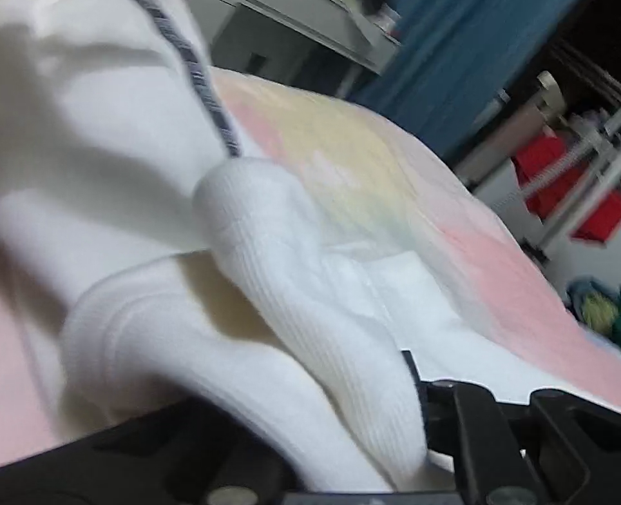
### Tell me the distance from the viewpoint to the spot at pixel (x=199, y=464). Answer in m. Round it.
0.07 m

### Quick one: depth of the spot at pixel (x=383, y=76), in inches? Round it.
74 in

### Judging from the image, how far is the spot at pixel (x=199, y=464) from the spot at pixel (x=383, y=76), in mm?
1981 mm

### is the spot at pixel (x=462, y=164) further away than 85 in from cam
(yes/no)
No

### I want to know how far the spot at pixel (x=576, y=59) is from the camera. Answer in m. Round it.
1.78 m

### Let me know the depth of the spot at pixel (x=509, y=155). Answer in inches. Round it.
49 in

